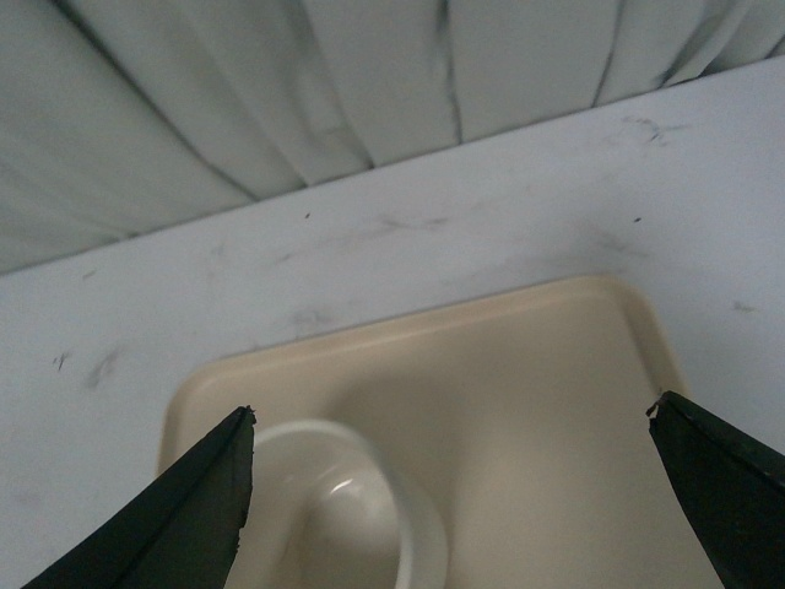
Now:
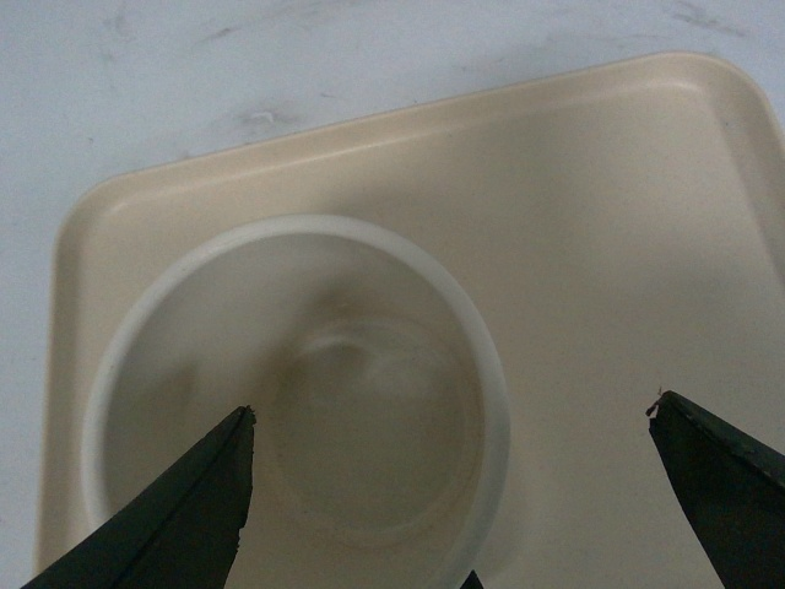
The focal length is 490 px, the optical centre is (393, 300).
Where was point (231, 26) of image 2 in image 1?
[292, 253]
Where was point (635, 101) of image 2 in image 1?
[567, 307]
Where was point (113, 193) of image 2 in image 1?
[206, 373]
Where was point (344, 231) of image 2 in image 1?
[333, 430]
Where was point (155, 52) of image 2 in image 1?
[241, 271]
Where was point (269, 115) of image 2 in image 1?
[313, 317]
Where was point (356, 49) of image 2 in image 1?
[374, 269]
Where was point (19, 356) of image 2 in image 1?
[133, 491]
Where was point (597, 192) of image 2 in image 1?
[539, 376]
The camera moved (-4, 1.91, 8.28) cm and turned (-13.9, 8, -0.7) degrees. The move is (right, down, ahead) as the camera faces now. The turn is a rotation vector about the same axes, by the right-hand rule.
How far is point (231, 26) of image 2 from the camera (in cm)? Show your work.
Same point in image 1: (292, 253)
Lens distortion: small
Corrected for the turn = (292, 253) rotated by (13.9, -8, 0.7) degrees = (211, 121)
Parallax in y = 121 - 26 = 95 px
Pixels from centre = 121 - 300 = -179 px
Depth = (focal length × move down - pixels from centre × move ahead) / parallax = (490 × 1.91 - (-179) × 8.28) / 95 = (935.9 - (-1482.12)) / 95 = 2418.02 / 95 = 25.5 cm
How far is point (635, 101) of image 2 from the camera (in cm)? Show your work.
Same point in image 1: (567, 307)
Lens distortion: small
Corrected for the turn = (567, 307) rotated by (13.9, -8, 0.7) degrees = (497, 190)
Parallax in x = 497 - 635 = -138 px
Pixels from centre = 497 - 393 = 104 px
Depth = (focal length × move right - pixels from centre × move ahead) / parallax = (490 × (-4) - 104 × 8.28) / (-138) = (-1960 - 861.12) / (-138) = -2821.12 / (-138) = 20.4 cm
